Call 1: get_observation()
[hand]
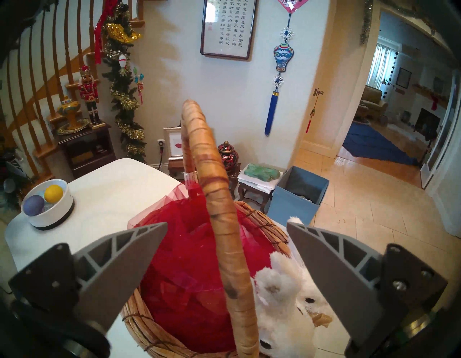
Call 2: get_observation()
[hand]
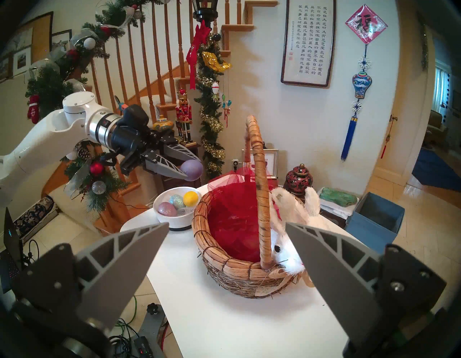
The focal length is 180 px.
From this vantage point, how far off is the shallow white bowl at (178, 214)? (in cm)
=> I'd say 46 cm.
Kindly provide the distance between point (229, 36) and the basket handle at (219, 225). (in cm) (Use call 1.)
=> I get 140 cm.
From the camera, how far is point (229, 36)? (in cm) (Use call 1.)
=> 108 cm.
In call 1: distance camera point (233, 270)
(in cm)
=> Roughly 8 cm from the viewpoint.
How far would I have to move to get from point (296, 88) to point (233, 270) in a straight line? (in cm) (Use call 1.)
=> About 133 cm, straight-line.
